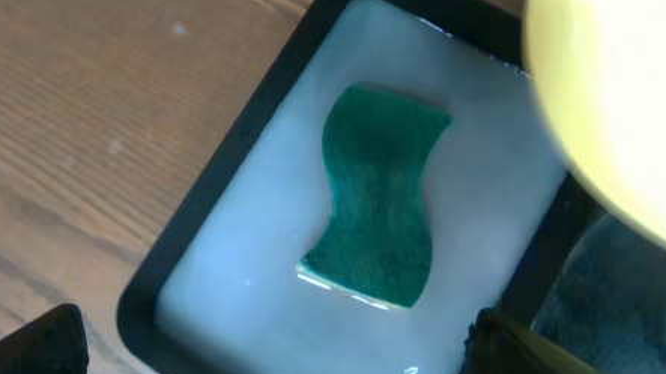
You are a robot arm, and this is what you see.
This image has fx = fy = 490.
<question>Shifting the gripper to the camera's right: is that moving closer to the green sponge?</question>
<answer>Yes</answer>
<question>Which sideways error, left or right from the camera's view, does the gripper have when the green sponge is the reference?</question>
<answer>Left</answer>
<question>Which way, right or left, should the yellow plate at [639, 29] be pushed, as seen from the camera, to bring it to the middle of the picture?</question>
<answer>Left</answer>
